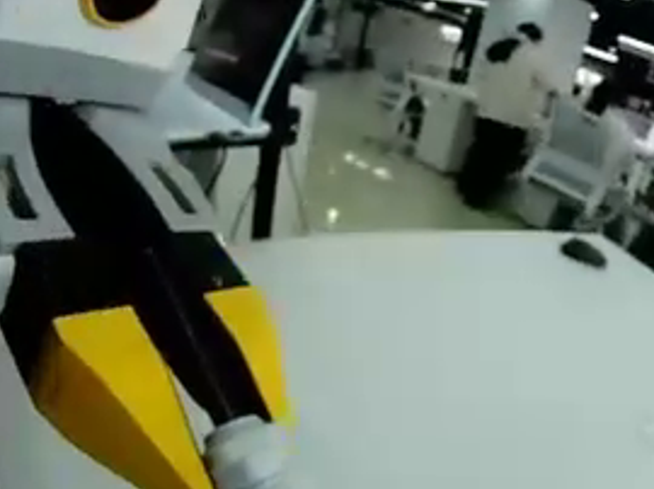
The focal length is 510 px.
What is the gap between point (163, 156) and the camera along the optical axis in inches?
6.53

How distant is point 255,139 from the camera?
60.6 cm

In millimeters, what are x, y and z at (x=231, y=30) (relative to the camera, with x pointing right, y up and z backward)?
(-132, 324, -705)

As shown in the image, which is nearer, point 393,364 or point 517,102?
point 393,364

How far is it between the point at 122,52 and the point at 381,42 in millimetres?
5919

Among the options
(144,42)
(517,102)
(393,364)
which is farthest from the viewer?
(517,102)

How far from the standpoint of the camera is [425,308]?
1.931 ft

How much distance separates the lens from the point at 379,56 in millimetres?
5576

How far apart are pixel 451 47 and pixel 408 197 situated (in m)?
2.671

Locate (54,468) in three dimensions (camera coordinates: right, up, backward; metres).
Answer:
(-0.187, -0.143, -0.289)

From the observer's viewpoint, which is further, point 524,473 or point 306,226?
point 306,226

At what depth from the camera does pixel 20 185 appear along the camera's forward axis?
0.365ft

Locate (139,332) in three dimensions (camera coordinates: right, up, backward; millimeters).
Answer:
(-41, -18, -105)

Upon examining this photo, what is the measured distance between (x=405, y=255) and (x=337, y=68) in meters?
5.159

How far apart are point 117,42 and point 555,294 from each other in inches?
28.51

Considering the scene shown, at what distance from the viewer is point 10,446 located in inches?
11.62

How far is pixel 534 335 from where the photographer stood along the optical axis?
58.8cm

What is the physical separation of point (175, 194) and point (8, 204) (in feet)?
0.185

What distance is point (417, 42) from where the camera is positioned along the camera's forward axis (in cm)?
538.7

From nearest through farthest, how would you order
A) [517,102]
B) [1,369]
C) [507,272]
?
[1,369] < [507,272] < [517,102]

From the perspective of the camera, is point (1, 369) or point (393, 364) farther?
point (393, 364)

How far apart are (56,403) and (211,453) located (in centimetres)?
3.5

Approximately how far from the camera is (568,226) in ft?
9.802
